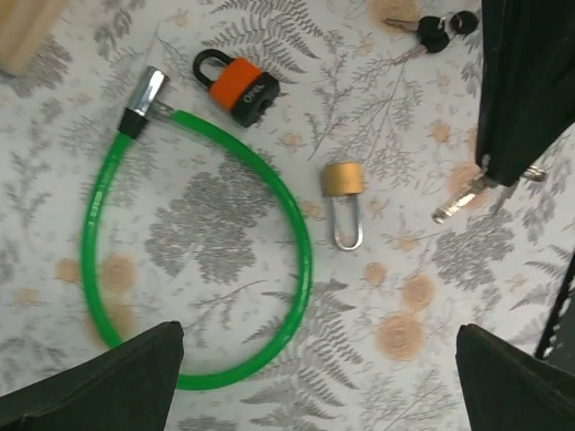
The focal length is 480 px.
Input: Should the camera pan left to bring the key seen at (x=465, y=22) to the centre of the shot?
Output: no
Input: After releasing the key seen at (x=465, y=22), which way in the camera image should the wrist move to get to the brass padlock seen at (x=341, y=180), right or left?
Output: left
